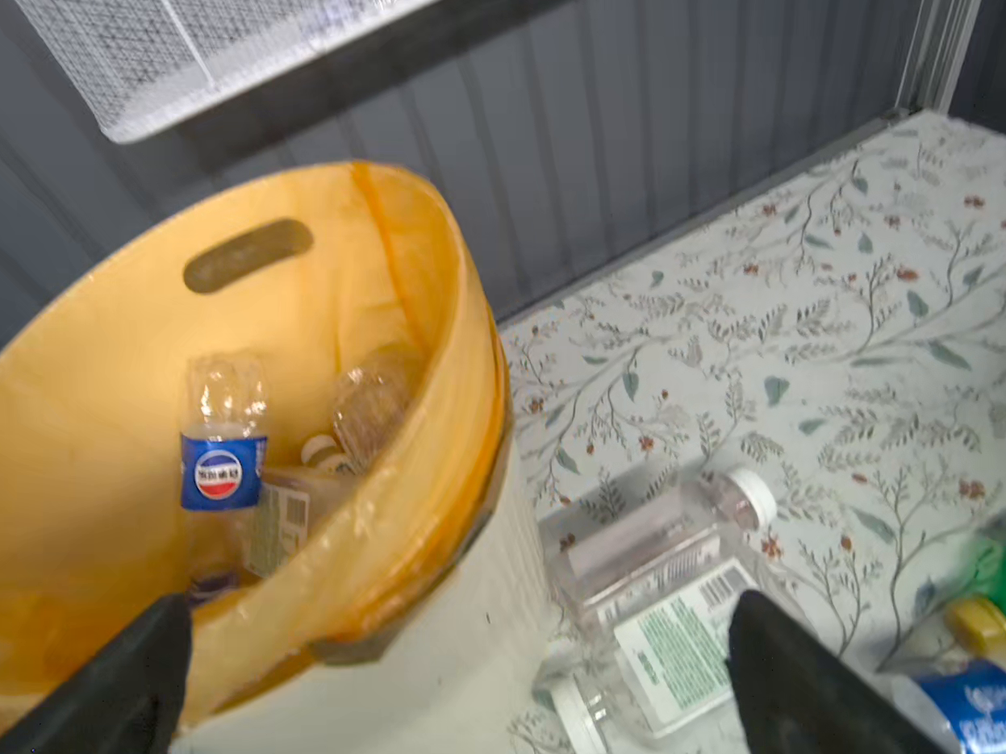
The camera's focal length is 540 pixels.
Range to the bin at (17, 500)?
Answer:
27.3cm
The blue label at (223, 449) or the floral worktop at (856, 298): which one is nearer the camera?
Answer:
The blue label
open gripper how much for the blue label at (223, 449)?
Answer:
4.5cm
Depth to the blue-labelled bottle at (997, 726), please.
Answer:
25.5cm
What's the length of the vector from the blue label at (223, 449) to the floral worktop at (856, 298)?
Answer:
54.3cm
